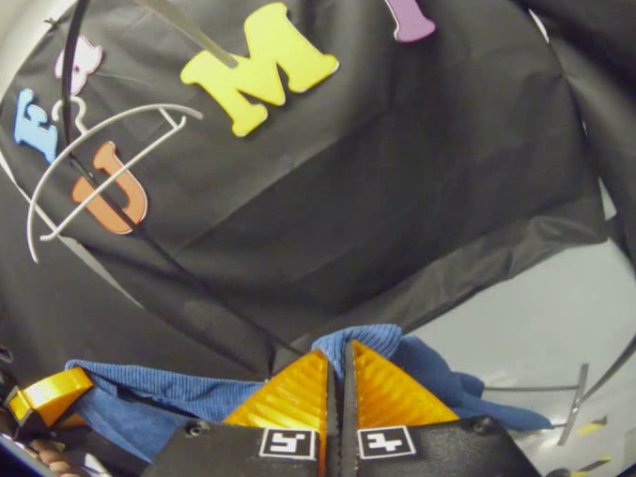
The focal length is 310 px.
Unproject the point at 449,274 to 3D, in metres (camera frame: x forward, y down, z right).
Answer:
(1.036, 0.157, 0.488)

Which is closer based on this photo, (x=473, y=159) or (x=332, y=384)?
(x=332, y=384)

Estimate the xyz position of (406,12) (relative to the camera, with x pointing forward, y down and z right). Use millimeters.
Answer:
(533, -653, 214)

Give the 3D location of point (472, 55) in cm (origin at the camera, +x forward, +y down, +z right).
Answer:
(58.7, -55.7, 40.7)

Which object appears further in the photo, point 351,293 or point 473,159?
point 351,293

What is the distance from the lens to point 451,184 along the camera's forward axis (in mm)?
821

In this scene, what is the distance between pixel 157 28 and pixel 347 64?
55.3 centimetres

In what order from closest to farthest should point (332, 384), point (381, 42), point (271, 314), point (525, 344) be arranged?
point (332, 384), point (381, 42), point (525, 344), point (271, 314)

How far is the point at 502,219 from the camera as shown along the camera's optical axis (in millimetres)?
879

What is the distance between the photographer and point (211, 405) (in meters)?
0.154

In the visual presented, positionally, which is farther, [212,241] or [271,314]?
[271,314]

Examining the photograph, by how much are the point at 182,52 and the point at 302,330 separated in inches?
46.80

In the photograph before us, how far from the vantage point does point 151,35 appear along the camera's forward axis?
1.791 feet

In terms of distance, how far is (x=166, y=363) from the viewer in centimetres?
94.4

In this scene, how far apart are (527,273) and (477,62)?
32.55 inches

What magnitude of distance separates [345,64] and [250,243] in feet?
2.133

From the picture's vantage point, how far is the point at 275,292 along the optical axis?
1.051 m

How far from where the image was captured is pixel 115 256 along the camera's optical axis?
90.7cm

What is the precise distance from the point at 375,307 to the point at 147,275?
0.879m

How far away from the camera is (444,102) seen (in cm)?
68.0

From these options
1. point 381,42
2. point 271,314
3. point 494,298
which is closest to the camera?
point 381,42

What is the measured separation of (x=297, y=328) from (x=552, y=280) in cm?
99.9

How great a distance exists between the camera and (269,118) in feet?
2.330
